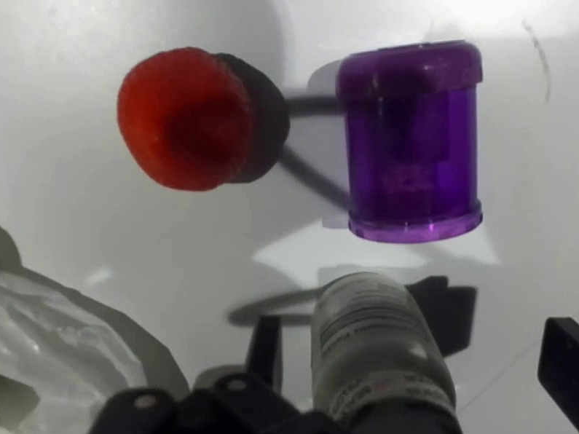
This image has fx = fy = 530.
**will need to grip the red ball, how wide is it
Answer in inches. Digits only.**
1.6

